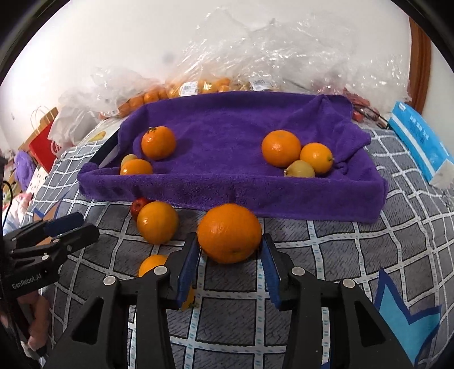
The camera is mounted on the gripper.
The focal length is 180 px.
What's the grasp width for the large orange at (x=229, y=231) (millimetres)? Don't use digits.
forty millimetres
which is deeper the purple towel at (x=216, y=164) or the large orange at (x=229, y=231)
the purple towel
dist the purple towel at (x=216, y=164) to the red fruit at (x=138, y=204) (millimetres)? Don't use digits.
ninety millimetres
